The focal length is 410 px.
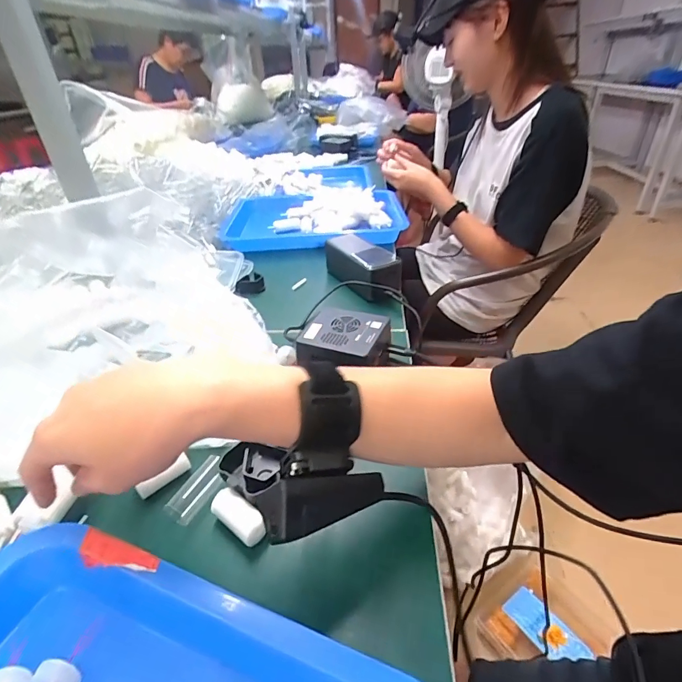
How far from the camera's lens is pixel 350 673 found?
7.53 inches

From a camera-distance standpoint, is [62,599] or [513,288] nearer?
[62,599]

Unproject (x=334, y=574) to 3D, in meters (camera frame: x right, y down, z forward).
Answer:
(-0.004, 0.152, 0.265)

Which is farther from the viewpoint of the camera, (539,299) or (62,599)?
(539,299)

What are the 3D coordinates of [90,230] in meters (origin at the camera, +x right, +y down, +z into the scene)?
(-0.249, -0.110, 0.406)

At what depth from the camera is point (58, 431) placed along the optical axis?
208mm

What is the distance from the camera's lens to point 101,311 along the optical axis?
1.411 ft

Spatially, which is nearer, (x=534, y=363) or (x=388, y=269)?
(x=534, y=363)

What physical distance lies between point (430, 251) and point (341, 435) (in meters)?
1.053

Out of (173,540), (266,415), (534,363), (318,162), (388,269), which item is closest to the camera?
(266,415)

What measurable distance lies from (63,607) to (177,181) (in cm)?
75.1

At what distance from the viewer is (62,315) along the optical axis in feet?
1.364

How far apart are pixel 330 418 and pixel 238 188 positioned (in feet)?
2.645

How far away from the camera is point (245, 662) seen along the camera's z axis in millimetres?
208

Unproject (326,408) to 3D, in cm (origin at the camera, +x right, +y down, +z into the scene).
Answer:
(-0.8, 3.7, 22.2)

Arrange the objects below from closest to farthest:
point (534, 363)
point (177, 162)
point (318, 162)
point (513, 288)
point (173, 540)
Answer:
point (534, 363)
point (173, 540)
point (513, 288)
point (177, 162)
point (318, 162)

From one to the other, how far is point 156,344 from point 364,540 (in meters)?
0.324

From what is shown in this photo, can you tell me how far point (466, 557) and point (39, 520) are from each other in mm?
846

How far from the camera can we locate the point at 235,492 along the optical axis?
290mm

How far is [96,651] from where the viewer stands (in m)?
0.217

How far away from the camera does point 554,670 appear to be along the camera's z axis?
1.278 ft

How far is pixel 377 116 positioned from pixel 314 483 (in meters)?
1.868

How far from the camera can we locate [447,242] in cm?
108.1
